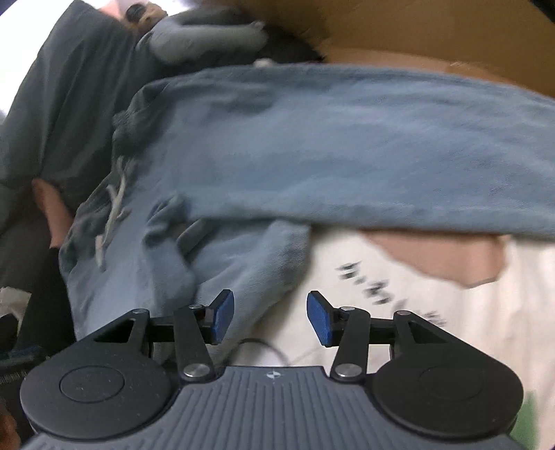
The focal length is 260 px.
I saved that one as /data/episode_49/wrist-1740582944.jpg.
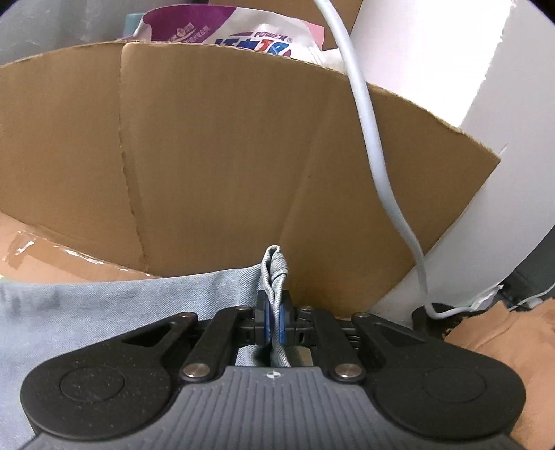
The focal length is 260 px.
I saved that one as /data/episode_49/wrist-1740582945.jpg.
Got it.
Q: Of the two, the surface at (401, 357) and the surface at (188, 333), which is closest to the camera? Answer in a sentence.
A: Comparing the surface at (401, 357) and the surface at (188, 333), the smaller distance from the camera belongs to the surface at (401, 357).
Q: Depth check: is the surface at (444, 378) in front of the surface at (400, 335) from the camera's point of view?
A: yes
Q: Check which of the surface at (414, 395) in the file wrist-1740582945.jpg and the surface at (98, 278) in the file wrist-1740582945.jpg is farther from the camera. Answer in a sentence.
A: Of the surface at (414, 395) in the file wrist-1740582945.jpg and the surface at (98, 278) in the file wrist-1740582945.jpg, the one with the larger depth is the surface at (98, 278) in the file wrist-1740582945.jpg.
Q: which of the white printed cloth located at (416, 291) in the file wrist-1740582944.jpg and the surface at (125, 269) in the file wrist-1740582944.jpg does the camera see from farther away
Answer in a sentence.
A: Between the surface at (125, 269) in the file wrist-1740582944.jpg and the white printed cloth located at (416, 291) in the file wrist-1740582944.jpg, the one that lies farther from the camera is the surface at (125, 269) in the file wrist-1740582944.jpg.
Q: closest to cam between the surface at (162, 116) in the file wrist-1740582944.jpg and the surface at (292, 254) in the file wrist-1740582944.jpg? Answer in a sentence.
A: Between the surface at (162, 116) in the file wrist-1740582944.jpg and the surface at (292, 254) in the file wrist-1740582944.jpg, the one closer to the camera is the surface at (292, 254) in the file wrist-1740582944.jpg.
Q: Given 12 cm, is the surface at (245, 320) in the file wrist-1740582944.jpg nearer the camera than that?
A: no
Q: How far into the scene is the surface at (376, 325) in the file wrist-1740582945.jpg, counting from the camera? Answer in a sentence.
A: The estimated depth of the surface at (376, 325) in the file wrist-1740582945.jpg from the camera is 8.4 cm.
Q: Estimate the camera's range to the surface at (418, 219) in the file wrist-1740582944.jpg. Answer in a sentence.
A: The surface at (418, 219) in the file wrist-1740582944.jpg lies at roughly 20.1 cm from the camera.
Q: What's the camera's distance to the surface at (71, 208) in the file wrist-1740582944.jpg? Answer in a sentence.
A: The surface at (71, 208) in the file wrist-1740582944.jpg appears at a camera distance of 48.5 cm.
